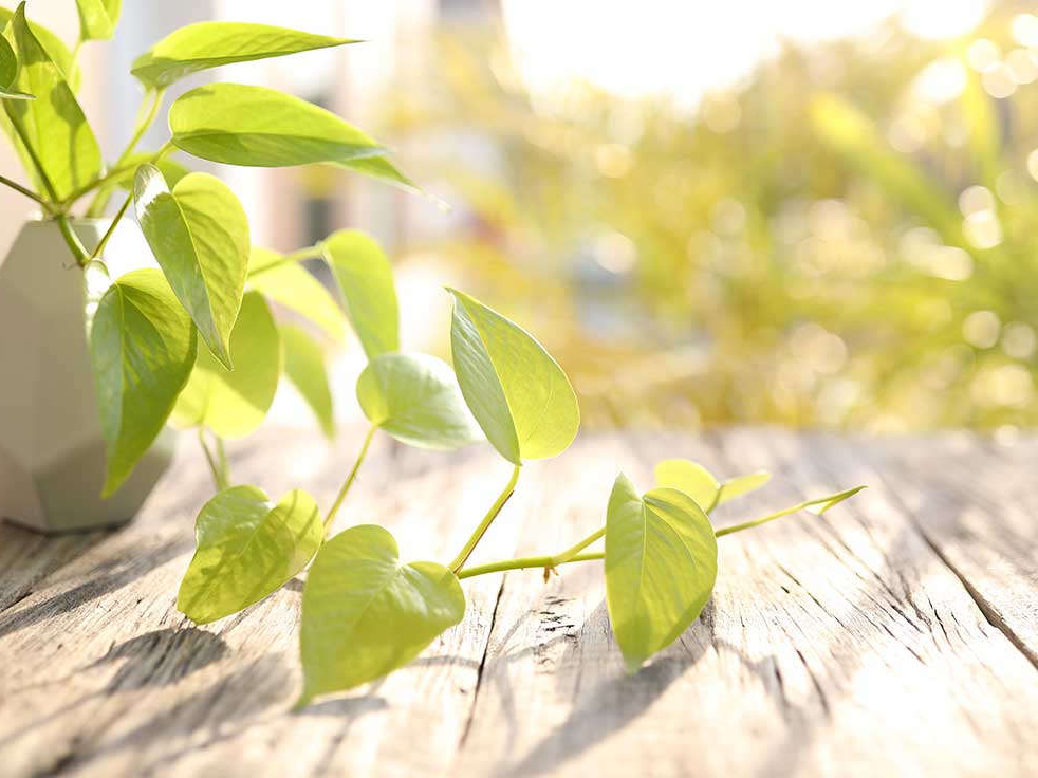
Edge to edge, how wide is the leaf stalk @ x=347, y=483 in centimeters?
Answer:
0.4 cm
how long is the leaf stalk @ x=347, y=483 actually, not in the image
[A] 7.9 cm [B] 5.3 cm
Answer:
[B]
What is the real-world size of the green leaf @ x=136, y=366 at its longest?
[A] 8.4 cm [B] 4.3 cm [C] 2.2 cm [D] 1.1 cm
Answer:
[A]
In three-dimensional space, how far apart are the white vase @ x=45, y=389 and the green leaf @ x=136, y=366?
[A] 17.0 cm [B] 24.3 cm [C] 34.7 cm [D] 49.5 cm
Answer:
[A]
